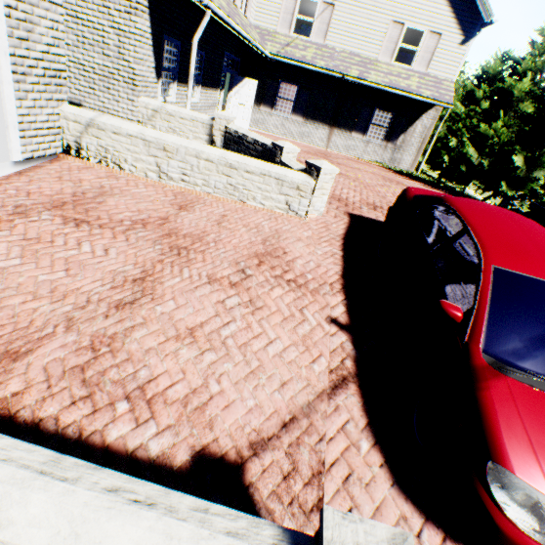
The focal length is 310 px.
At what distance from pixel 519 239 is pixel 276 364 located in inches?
122

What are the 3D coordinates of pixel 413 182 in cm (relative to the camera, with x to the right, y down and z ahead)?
(576, -372, 1259)

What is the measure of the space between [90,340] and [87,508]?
1773 millimetres

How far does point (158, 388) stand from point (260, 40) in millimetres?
15581

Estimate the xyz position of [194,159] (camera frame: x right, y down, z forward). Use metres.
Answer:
(-1.40, -2.04, 5.54)

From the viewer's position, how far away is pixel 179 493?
167 cm

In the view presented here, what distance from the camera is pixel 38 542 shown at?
139 centimetres

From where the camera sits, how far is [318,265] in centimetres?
488

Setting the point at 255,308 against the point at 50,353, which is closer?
the point at 50,353

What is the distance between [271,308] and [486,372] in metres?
2.26

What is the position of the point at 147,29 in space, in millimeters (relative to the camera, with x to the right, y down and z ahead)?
(-2954, -5757, 7120)

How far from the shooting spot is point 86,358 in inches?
112

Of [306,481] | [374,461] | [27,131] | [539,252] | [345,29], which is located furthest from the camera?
[345,29]

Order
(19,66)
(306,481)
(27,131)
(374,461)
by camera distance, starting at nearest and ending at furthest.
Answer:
(306,481) → (374,461) → (19,66) → (27,131)

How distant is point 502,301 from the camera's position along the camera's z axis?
3.02 meters

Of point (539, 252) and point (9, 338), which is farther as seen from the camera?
point (539, 252)

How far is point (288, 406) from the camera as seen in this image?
3.14 metres

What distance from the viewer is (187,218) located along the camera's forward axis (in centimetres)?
508

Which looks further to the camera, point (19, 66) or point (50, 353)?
point (19, 66)

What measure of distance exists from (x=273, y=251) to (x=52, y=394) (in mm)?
3110

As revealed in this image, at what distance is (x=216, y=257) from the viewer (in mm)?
4352

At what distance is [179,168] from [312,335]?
391 centimetres

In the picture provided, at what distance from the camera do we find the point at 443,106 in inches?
541
